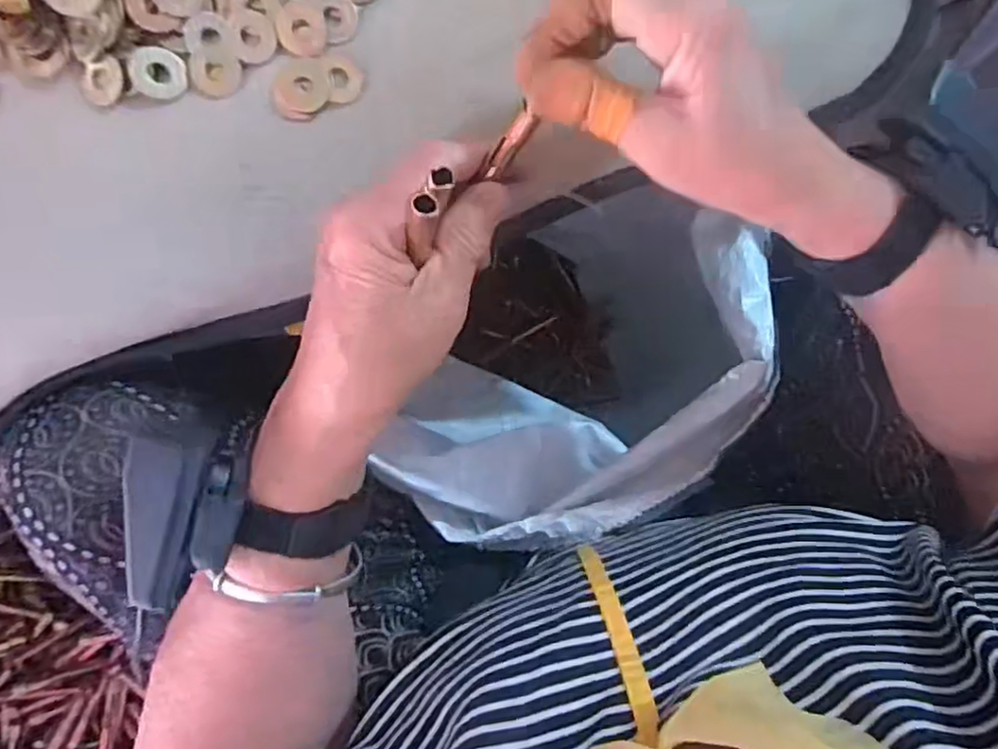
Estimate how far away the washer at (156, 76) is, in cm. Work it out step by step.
Opposite edges: (127, 73), (187, 73)
Real span ≈ 2.6 cm
Span in pixels = 187 - 127 = 60 px
Focal length ≈ 660 px
Distance = focal length * real span / span in pixels = 660 * 2.6 / 60 = 28.6 cm
